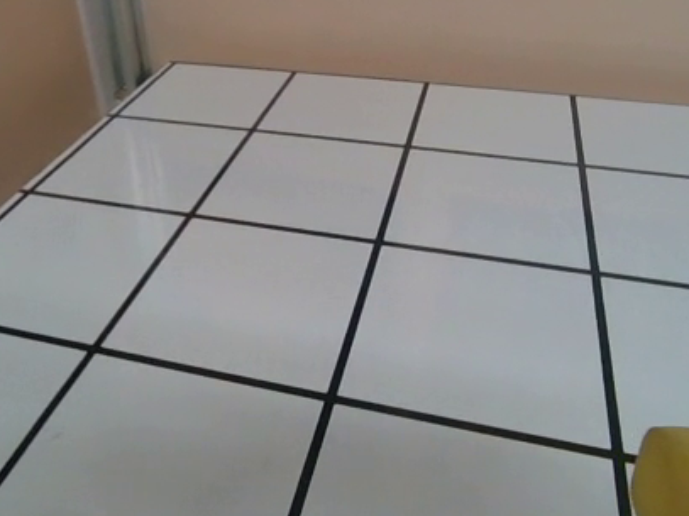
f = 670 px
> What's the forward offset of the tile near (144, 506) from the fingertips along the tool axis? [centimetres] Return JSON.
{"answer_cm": 8.1}
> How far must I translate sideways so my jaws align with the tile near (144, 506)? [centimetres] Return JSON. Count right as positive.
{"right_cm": -4.9}
